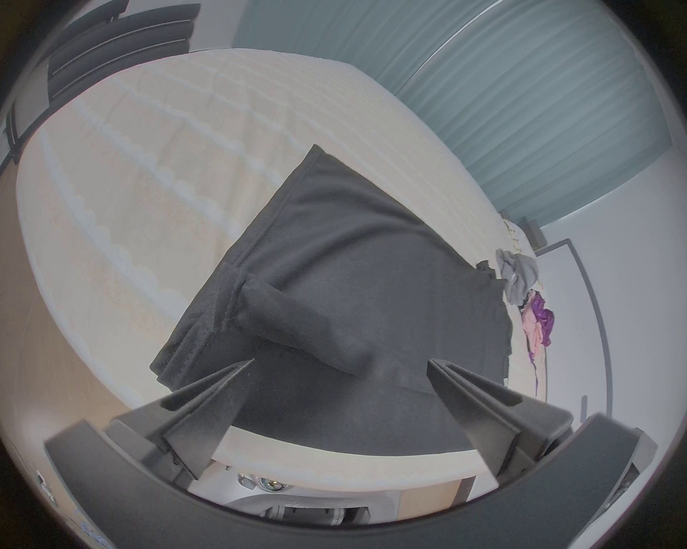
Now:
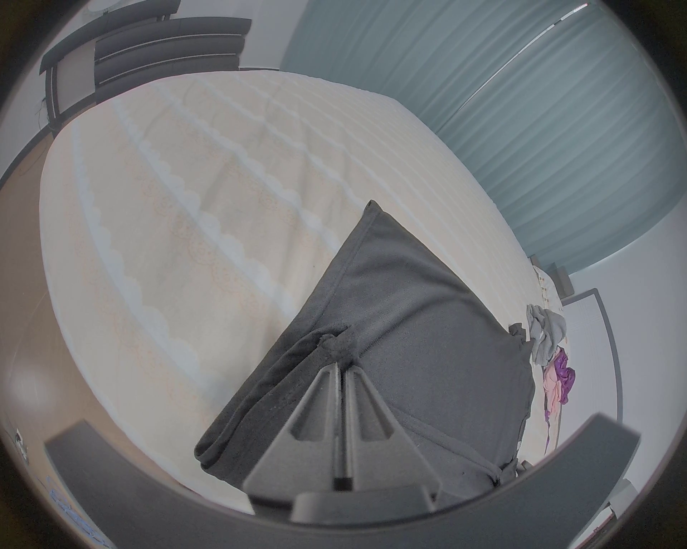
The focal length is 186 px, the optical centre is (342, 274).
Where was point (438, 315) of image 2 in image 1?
[389, 241]
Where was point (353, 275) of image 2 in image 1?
[296, 203]
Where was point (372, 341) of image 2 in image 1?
[317, 257]
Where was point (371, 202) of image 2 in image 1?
[314, 146]
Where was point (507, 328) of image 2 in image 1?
[473, 265]
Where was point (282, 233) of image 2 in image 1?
[228, 174]
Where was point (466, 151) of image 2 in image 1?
[427, 112]
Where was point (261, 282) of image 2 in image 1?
[210, 212]
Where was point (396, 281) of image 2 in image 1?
[341, 209]
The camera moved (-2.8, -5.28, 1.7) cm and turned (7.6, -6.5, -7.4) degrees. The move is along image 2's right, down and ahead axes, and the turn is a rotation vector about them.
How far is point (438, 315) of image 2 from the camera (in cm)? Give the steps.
Same point in image 1: (389, 241)
Lens distortion: too large to triangulate
Depth ≈ 20.8 cm
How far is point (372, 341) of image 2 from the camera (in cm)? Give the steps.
Same point in image 1: (317, 257)
Lens distortion: small
With the camera's turn undone = (317, 257) rotated by (-7.6, 6.5, 7.4) degrees = (339, 280)
Parallax in y = 280 − 341 = -61 px
Pixels from centre = 280 − 274 = 6 px
Depth = (focal length × move down − pixels from centre × move ahead) / parallax = (186 × (-5.28) − 6 × 1.7) / (-61) = (-982.08 − 10.2) / (-61) = -992.28 / (-61) = 16.3 cm
